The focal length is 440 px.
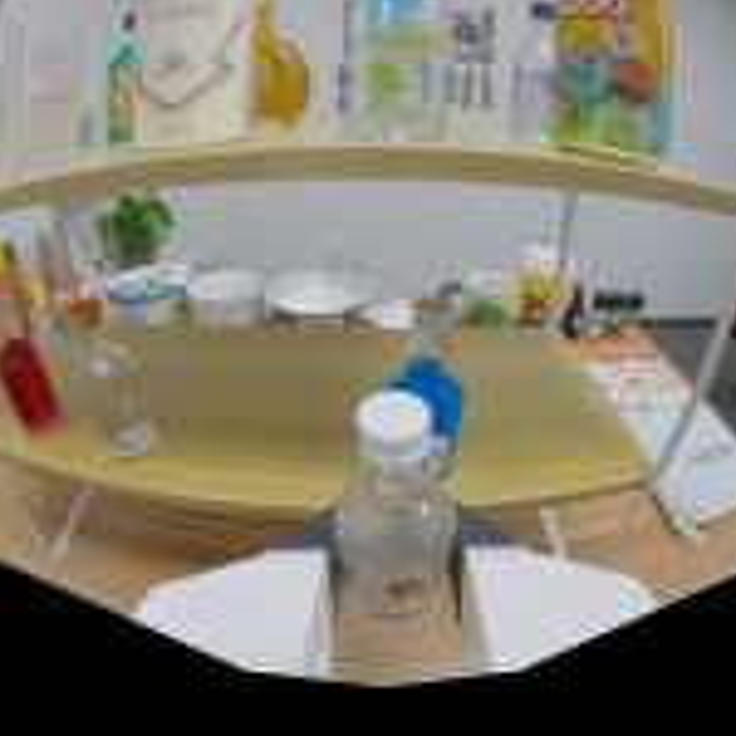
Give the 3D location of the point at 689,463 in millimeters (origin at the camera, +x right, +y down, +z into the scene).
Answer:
(367, 129, 384)

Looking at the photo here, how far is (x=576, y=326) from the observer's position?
2.149 ft

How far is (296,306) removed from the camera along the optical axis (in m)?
0.636

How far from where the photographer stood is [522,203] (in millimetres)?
1867

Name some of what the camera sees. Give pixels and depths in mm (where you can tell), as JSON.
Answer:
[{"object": "green-capped clear bottle", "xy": [399, 31]}, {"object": "blue bottle", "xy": [429, 399]}, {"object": "white cap", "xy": [394, 429], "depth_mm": 86}, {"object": "red bottle", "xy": [26, 385], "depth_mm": 211}, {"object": "amber bottle", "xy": [277, 66], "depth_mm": 204}, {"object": "big white jug", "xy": [198, 2], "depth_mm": 100}]

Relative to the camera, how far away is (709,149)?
5.300 ft

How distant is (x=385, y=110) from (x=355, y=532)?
0.438 feet

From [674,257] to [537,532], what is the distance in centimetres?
244.1

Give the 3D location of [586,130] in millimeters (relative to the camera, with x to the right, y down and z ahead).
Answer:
(86, -90, 132)

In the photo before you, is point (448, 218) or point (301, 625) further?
point (448, 218)

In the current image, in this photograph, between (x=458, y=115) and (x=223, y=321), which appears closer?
(x=223, y=321)

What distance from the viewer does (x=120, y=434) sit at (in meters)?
0.213

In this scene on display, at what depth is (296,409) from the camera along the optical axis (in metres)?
0.279

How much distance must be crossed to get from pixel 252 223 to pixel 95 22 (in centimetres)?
125.1

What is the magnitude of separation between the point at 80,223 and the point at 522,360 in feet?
5.224

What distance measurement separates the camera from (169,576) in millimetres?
319

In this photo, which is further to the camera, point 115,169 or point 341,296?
point 341,296

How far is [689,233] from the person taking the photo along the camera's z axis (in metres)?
1.907
